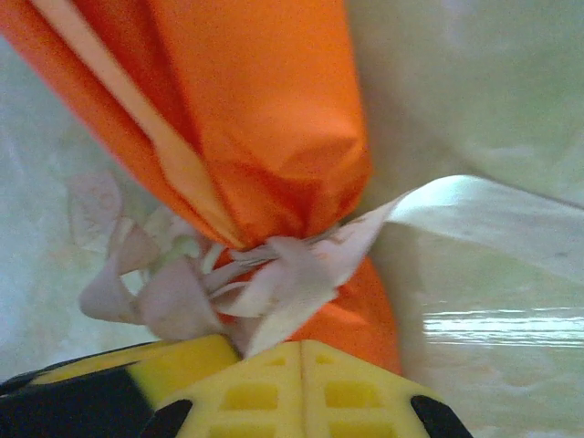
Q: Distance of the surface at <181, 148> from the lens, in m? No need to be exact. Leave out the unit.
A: 0.11
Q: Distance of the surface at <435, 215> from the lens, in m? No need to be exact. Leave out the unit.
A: 0.13
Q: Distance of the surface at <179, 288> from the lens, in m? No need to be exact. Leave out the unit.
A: 0.14
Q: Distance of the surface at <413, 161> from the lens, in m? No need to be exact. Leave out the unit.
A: 0.13
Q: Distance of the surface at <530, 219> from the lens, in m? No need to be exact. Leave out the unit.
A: 0.12
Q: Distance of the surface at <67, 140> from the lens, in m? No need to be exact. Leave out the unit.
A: 0.23
